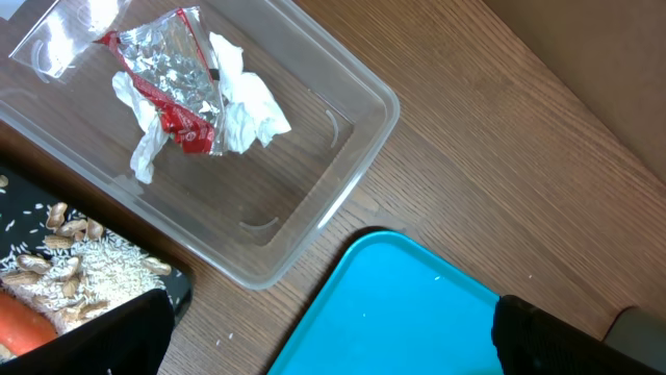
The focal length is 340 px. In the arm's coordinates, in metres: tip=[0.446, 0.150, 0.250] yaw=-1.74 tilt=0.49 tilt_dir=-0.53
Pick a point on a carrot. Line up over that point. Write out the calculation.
Carrot: pixel (26, 328)
Spot straight below the gripper: (287, 221)
Gap right in the picture ≈ -0.220 m
Gap up in the picture ≈ -0.087 m
Picture right, in the arm's axes = (cos(yaw), sin(yaw)) = (cos(-1.74), sin(-1.74)) = (-0.168, -0.986)
Picture up, in the arm's axes = (-sin(yaw), cos(yaw)) = (0.986, -0.168)
Move = gap right * picture right + gap up * picture up = -0.220 * (-0.168, -0.986) + (-0.087) * (0.986, -0.168) = (-0.049, 0.232) m
Goal = tip + move = (0.446, 0.150) + (-0.049, 0.232) = (0.397, 0.382) m
Length of the move = sqrt((-0.049)^2 + 0.232^2) = 0.237 m
Lined up before moving (within 0.02 m)? 0.237 >= 0.02, so no
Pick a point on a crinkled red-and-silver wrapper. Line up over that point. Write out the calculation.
Crinkled red-and-silver wrapper: pixel (162, 50)
Spot straight below the gripper: (287, 221)
Gap right in the picture ≈ -0.104 m
Gap up in the picture ≈ 0.144 m
Picture right, in the arm's axes = (cos(yaw), sin(yaw)) = (cos(-1.74), sin(-1.74)) = (-0.168, -0.986)
Picture up, in the arm's axes = (-sin(yaw), cos(yaw)) = (0.986, -0.168)
Move = gap right * picture right + gap up * picture up = -0.104 * (-0.168, -0.986) + 0.144 * (0.986, -0.168) = (0.159, 0.078) m
Goal = tip + move = (0.446, 0.150) + (0.159, 0.078) = (0.605, 0.228) m
Length of the move = sqrt(0.159^2 + 0.078^2) = 0.177 m
Lined up before moving (within 0.02 m)? 0.177 >= 0.02, so no
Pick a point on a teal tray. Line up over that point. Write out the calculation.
Teal tray: pixel (399, 317)
Spot straight below the gripper: (287, 221)
Gap right in the picture ≈ 0.120 m
Gap up in the picture ≈ -0.104 m
Picture right, in the arm's axes = (cos(yaw), sin(yaw)) = (cos(-1.74), sin(-1.74)) = (-0.168, -0.986)
Picture up, in the arm's axes = (-sin(yaw), cos(yaw)) = (0.986, -0.168)
Move = gap right * picture right + gap up * picture up = 0.120 * (-0.168, -0.986) + (-0.104) * (0.986, -0.168) = (-0.123, -0.101) m
Goal = tip + move = (0.446, 0.150) + (-0.123, -0.101) = (0.323, 0.049) m
Length of the move = sqrt((-0.123)^2 + (-0.101)^2) = 0.159 m
Lined up before moving (within 0.02 m)? 0.159 >= 0.02, so no
